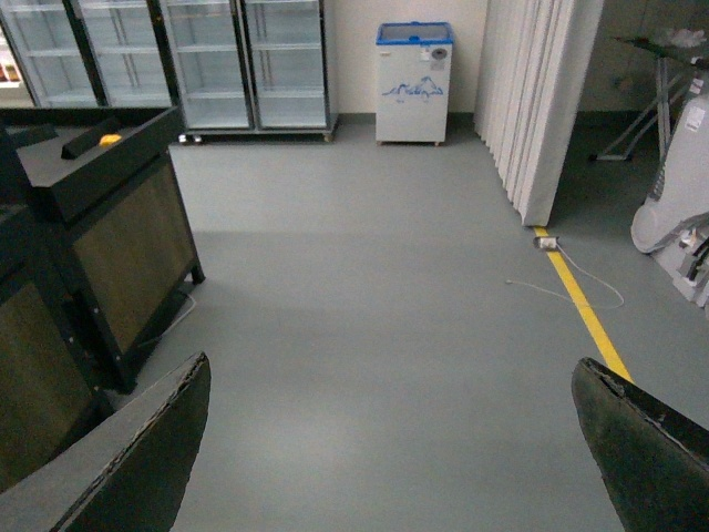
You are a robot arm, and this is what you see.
Query: What's the straight distance from the surface at (660, 442) over to the surface at (613, 489) (millimeters)? A rough figure will do.
Result: 18 millimeters
Query: What is the direct line distance between the surface at (670, 441) and the surface at (644, 510) (millimeters)? A rough figure will do.
Result: 16 millimeters
Query: Estimate, in the real 3D scene, the distance from the surface at (634, 436) to the surface at (112, 438). (in millimeters) A rough figure will do.
Result: 91 millimeters
